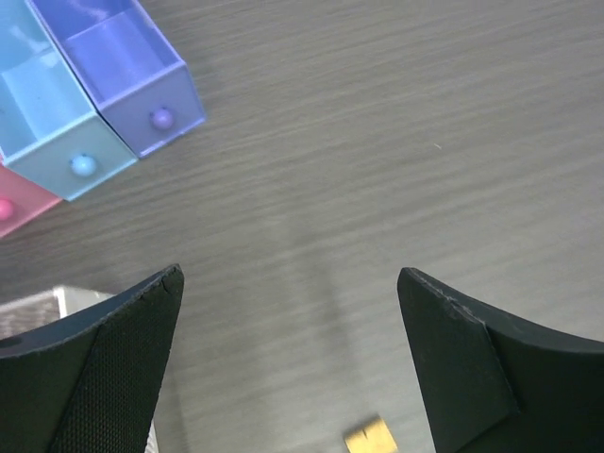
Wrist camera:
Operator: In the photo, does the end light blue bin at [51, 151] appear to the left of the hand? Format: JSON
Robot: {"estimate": true}
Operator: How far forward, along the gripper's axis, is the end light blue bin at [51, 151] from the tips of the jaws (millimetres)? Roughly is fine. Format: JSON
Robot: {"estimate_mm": 141}
